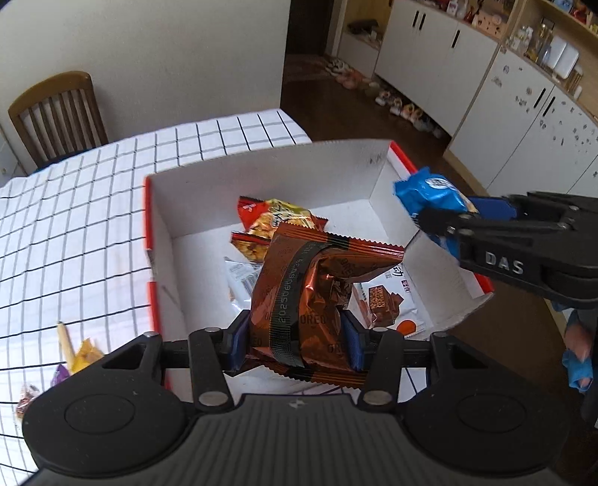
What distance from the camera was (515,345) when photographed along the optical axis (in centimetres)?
102.0

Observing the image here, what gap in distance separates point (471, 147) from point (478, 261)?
1841 millimetres

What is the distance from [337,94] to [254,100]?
3.946 ft

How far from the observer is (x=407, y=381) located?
0.859 ft

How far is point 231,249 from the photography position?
0.323m

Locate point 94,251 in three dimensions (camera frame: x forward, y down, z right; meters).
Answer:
(0.299, 0.002, -0.265)

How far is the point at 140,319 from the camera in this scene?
26.5 cm

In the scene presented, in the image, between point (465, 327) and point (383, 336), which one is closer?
point (383, 336)

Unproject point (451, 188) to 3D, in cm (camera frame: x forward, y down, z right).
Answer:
(17.5, -4.4, 11.1)

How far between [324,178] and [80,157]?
1.459 ft

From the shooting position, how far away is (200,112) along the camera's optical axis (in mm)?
1071

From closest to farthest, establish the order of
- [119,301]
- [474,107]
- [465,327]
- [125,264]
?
[119,301] → [125,264] → [465,327] → [474,107]

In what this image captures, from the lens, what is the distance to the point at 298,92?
1976 mm

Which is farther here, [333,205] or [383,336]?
[333,205]

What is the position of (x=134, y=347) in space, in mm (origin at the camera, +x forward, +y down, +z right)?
(82, 34, -57)

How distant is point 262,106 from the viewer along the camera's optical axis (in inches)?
46.68

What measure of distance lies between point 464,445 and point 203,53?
1.199m

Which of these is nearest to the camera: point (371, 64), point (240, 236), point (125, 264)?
point (240, 236)

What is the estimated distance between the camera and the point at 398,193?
18.6 centimetres

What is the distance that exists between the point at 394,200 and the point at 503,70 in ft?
5.230

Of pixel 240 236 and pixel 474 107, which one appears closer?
pixel 240 236

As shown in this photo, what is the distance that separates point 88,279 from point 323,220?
0.961 feet

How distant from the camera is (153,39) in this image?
698mm
